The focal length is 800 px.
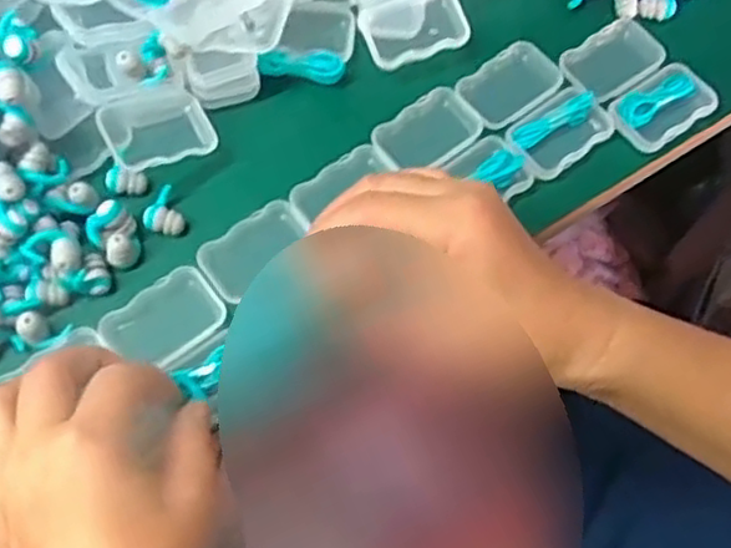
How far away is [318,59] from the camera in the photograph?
443 millimetres

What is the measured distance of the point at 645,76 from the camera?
450mm

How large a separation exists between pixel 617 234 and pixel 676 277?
0.098 m

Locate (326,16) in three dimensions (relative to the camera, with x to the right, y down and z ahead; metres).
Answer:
(-0.022, -0.145, 0.461)

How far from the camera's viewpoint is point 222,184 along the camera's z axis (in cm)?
42.3

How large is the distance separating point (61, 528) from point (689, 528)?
1.286ft

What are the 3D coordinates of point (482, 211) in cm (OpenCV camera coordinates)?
(4.4, -2.3, 30.0)

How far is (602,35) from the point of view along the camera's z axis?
1.516ft

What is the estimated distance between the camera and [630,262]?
1.105m

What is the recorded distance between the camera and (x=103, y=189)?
1.355 ft

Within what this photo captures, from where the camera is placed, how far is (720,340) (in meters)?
0.335

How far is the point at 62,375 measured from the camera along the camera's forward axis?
0.318 m

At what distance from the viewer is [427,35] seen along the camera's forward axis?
46.3 cm

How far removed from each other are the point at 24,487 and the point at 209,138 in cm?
20.1

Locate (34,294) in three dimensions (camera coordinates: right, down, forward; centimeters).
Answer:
(-15.8, 1.1, 38.2)

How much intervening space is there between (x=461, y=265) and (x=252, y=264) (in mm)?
145
